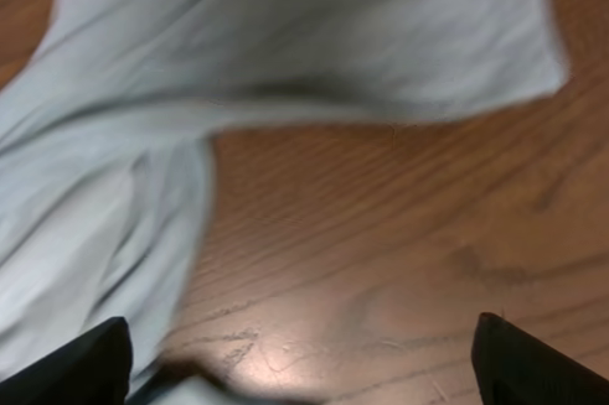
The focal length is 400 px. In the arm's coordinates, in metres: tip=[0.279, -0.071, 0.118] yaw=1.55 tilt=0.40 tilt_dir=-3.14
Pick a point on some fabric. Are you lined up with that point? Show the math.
Fabric: at (58, 197)
Where the gripper would land: (302, 258)
Offset right in the picture ≈ -0.139 m
Offset up in the picture ≈ 0.033 m
Picture right, in the arm's axes = (cos(yaw), sin(yaw)) = (cos(1.55), sin(1.55)) = (0.021, 1.000)
Picture up, in the arm's axes = (-sin(yaw), cos(yaw)) = (-1.000, 0.021)
Move = offset right × picture right + offset up × picture up = -0.139 × (0.021, 1.000) + 0.033 × (-1.000, 0.021) = (-0.036, -0.138) m
Target = tip + move = (0.279, -0.071) + (-0.036, -0.138) = (0.243, -0.209) m
Distance to move = √((-0.036)² + (-0.138)²) = 0.143 m
Lined up (within 0.02 m)? 0.143 ≥ 0.02, so no
